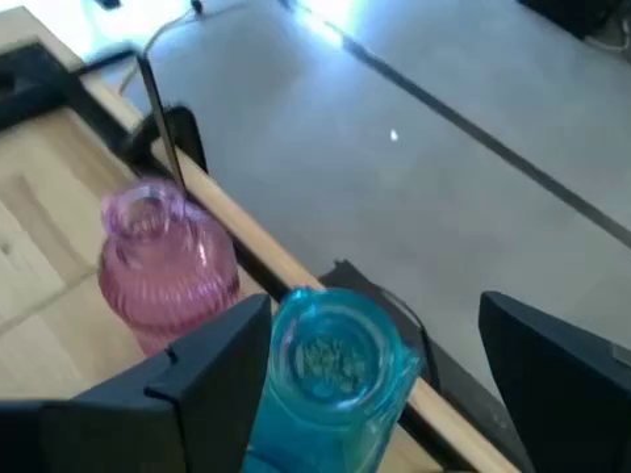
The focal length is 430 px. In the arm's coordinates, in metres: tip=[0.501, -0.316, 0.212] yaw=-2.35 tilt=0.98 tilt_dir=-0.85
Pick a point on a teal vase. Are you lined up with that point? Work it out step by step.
Teal vase: at (331, 361)
Going straight down, the gripper lands at: (361, 362)
Gap right in the image ≈ -0.010 m
Gap up in the image ≈ 0.000 m
Image right, in the arm's axes = (cos(yaw), sin(yaw)) = (cos(-2.35), sin(-2.35)) = (-0.703, -0.711)
Image up, in the arm's axes = (-sin(yaw), cos(yaw)) = (0.711, -0.703)
Move = gap right × image right + gap up × image up = -0.010 × (-0.703, -0.711) + 0.000 × (0.711, -0.703) = (0.007, 0.007) m
Goal = tip + move = (0.501, -0.316) + (0.007, 0.007) = (0.508, -0.309) m
Distance to move = √(0.007² + 0.007²) = 0.010 m
Lined up (within 0.02 m)? 0.010 < 0.02, so yes
